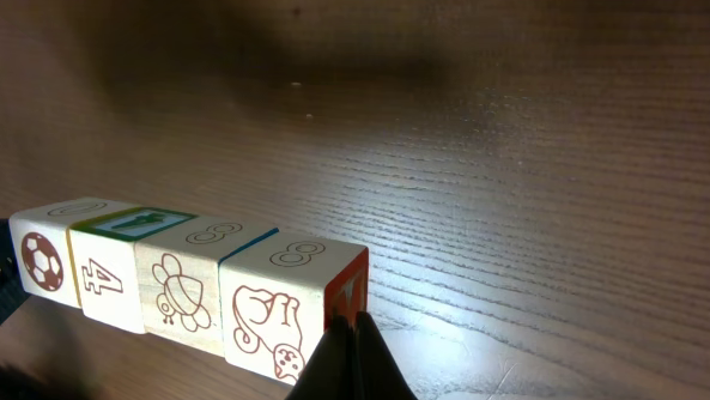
(1) For this image, is pixel (x=398, y=228) less than 40 centimetres away from the camera?
Options: No | Yes
Solution: Yes
(2) Need to know the nearer one: pixel (x=437, y=68) or pixel (x=12, y=270).
Options: pixel (x=12, y=270) | pixel (x=437, y=68)
Solution: pixel (x=12, y=270)
(3) Distance between pixel (x=398, y=228) and pixel (x=12, y=270) please
Options: 28.4 centimetres | 16.1 centimetres
Solution: 16.1 centimetres
(4) How distant is pixel (x=601, y=370) from pixel (x=437, y=68)?
Options: 16.2 centimetres | 4.7 centimetres | 8.7 centimetres
Solution: 16.2 centimetres
(5) How far would I have to move to get from pixel (x=296, y=218) to pixel (x=139, y=150) in a straight line?
Options: 25.9 centimetres | 5.5 centimetres | 12.0 centimetres
Solution: 12.0 centimetres
(6) Say which is more distant from the camera: pixel (x=598, y=260) or pixel (x=296, y=218).
Options: pixel (x=296, y=218) | pixel (x=598, y=260)
Solution: pixel (x=296, y=218)
(7) Depth of pixel (x=139, y=150) from the viewer?
Options: 36.3 centimetres | 25.0 centimetres
Solution: 25.0 centimetres
(8) What's the camera depth reading for pixel (x=601, y=370)?
Options: 10.0 centimetres | 18.6 centimetres
Solution: 18.6 centimetres
